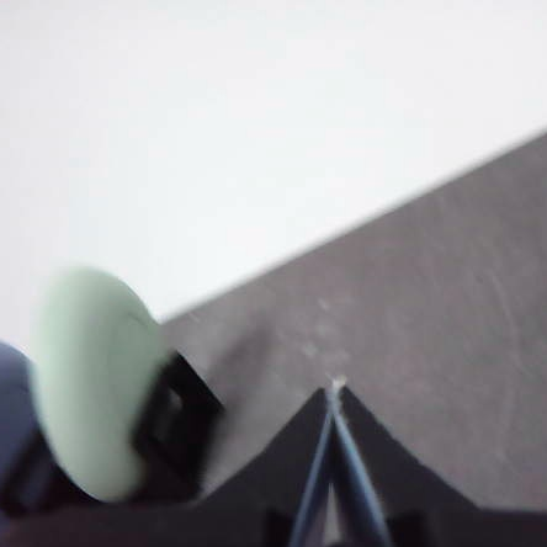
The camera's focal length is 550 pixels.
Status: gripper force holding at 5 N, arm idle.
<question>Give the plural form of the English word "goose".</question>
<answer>The plural of "goose" is "geese".</answer>
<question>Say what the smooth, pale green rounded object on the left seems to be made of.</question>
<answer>Possibly plastic</answer>
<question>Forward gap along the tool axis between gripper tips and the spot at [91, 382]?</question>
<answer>Approximately 25 centimeters</answer>
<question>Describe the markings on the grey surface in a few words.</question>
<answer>Faint, pale smudges and streaks</answer>
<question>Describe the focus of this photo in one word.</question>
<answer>Blurry</answer>
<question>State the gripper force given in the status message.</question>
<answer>The gripper force is 5 N.</answer>
